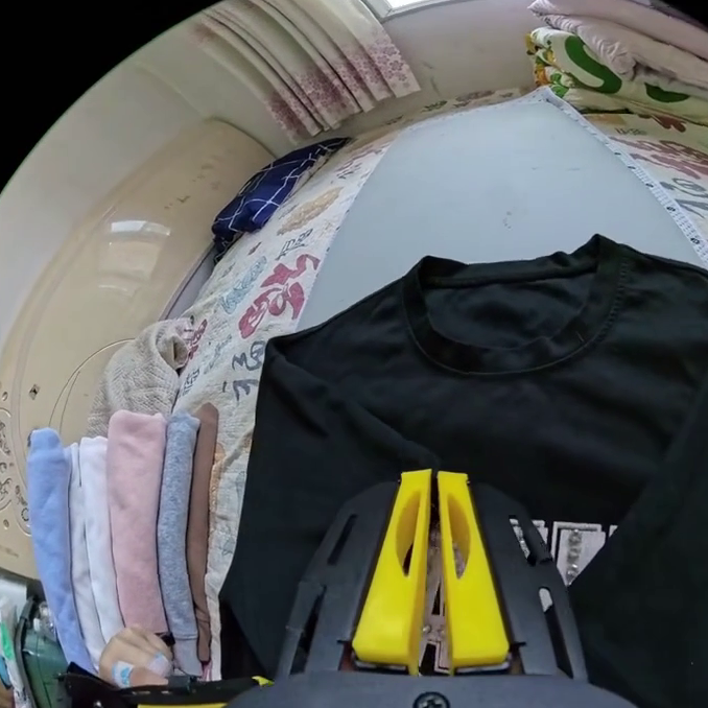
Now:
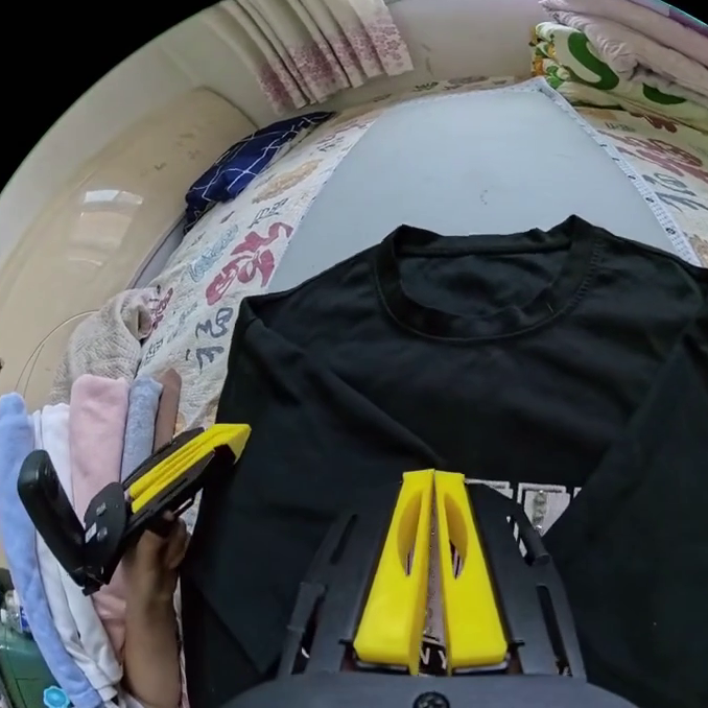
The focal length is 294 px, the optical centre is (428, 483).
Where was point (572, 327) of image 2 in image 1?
[604, 356]
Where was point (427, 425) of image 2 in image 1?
[461, 464]
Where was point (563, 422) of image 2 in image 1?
[598, 458]
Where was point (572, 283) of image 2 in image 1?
[601, 308]
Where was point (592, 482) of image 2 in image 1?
[628, 521]
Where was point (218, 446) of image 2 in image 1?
moved
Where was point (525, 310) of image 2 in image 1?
[555, 340]
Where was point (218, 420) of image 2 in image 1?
[252, 452]
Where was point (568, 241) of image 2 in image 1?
[594, 263]
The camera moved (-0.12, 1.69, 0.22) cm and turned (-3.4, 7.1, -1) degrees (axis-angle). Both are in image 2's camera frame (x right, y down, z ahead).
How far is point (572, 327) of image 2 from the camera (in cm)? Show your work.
In image 1: (604, 356)
Lens distortion: too large to triangulate
Estimated depth ≈ 21.1 cm
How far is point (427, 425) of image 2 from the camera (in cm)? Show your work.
In image 1: (461, 464)
Lens distortion: small
Without the rotation = (461, 464) rotated by (3.4, -7.1, 1) degrees = (425, 447)
Parallax in y = 447 - 425 = 22 px
Pixels from centre = 447 - 483 = -36 px
Depth = (focal length * move down - pixels from centre * move ahead) / parallax = (294 * 1.69 - (-36) * 0.22) / 22 = (496.86 - (-7.92)) / 22 = 504.78 / 22 = 22.9 cm
